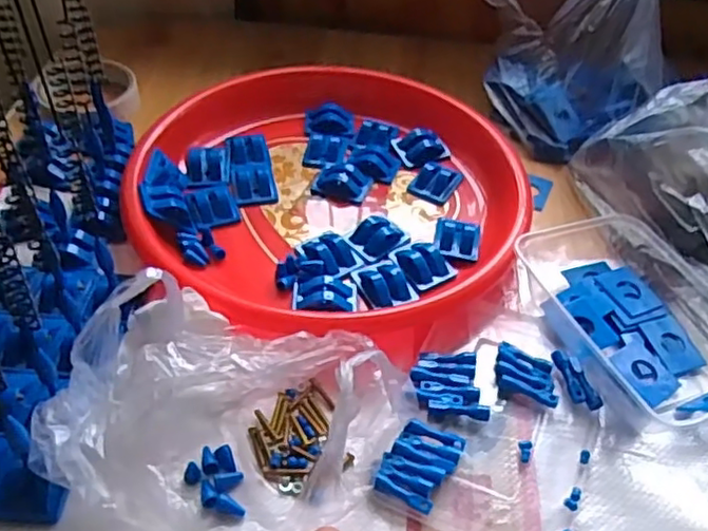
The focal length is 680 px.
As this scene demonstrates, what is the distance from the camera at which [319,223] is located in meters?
0.534

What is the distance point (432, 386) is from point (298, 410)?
0.084 meters

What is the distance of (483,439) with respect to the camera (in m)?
0.403

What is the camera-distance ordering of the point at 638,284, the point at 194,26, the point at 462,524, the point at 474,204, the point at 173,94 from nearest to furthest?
the point at 462,524, the point at 638,284, the point at 474,204, the point at 173,94, the point at 194,26

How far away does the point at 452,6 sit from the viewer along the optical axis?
2.387ft

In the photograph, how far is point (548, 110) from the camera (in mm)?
611

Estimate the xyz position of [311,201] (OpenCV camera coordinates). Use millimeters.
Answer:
(-34, -51, 548)

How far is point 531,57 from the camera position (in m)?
0.628

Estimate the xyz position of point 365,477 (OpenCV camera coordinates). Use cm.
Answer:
(0.6, 11.8, 37.1)

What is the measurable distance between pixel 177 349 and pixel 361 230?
0.614 feet

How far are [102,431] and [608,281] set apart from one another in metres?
0.350

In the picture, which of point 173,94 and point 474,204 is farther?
point 173,94

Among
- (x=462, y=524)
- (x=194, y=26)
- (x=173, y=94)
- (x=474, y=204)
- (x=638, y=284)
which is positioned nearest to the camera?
(x=462, y=524)

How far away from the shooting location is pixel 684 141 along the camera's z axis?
0.560 meters

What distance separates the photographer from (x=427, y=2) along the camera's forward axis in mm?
736

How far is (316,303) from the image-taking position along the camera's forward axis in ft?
1.508

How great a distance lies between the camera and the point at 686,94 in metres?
0.512

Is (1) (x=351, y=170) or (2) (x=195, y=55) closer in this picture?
(1) (x=351, y=170)

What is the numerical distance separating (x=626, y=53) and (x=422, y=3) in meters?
0.248

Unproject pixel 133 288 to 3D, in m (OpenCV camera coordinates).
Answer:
(-0.120, 0.013, 0.374)

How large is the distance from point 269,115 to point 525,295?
0.285 m

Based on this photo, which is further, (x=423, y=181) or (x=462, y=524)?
(x=423, y=181)

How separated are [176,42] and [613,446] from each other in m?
0.586
